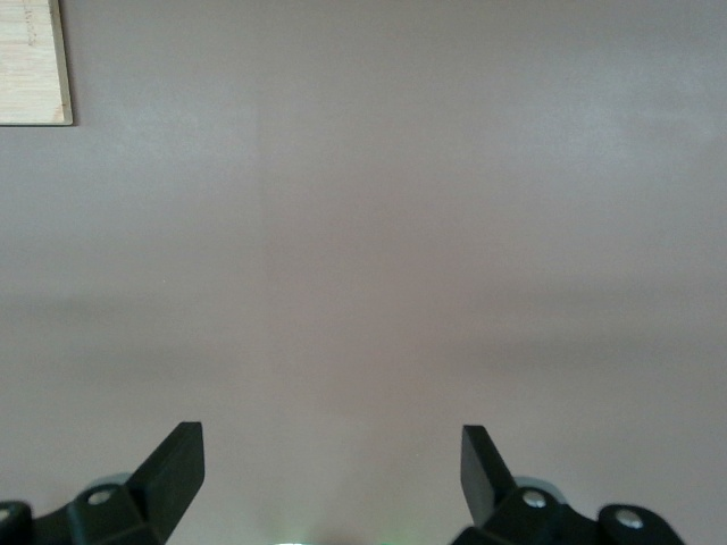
Operator: How far away does point (704, 321) sit from the point where this was shot? Give it in centimetres.
Robot: 59.5 cm
Operator: What's the depth of point (19, 43) in this frame? Give it in centimetres.
Robot: 53.2 cm
Operator: For this image, determine the depth of point (669, 362). Give it in centimetres.
Robot: 60.7 cm
Operator: Distance of point (669, 362) relative to point (704, 321)? Give it in centimetres.
Robot: 7.2 cm
Operator: How far off is point (401, 494) from whoever took this picture? Give it in centimetres.
Robot: 65.4 cm
Operator: Checking: how far is point (52, 349) from my camera right now? Give it in centimetres.
Robot: 61.8 cm
